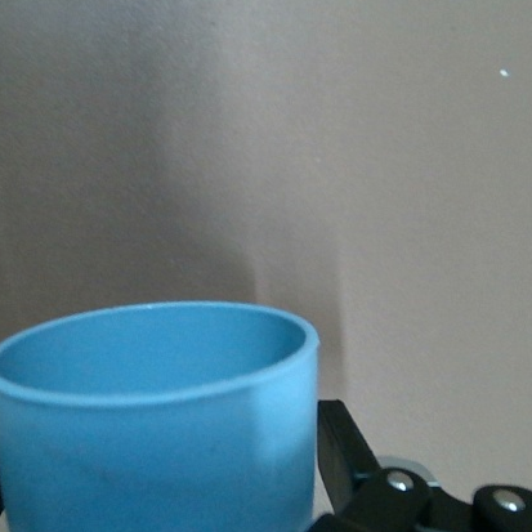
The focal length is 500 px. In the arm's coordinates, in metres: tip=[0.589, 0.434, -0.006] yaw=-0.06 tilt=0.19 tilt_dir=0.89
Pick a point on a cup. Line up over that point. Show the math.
Cup: at (157, 425)
Where the gripper would land: (172, 421)
Error right in the image ≈ -0.006 m
Error up in the image ≈ 0.023 m
Image right, in the arm's axes = (cos(yaw), sin(yaw)) = (cos(-0.06), sin(-0.06)) = (0.998, -0.060)
Image up, in the arm's axes = (-sin(yaw), cos(yaw)) = (0.060, 0.998)
Move = error right × image right + error up × image up = -0.006 × (0.998, -0.060) + 0.023 × (0.060, 0.998) = (-0.005, 0.023) m
Goal = tip + move = (0.589, 0.434) + (-0.005, 0.023) = (0.584, 0.457) m
Length of the move = √((-0.005)² + 0.023²) = 0.024 m
Lined up before moving (within 0.02 m)? 0.024 ≥ 0.02, so no
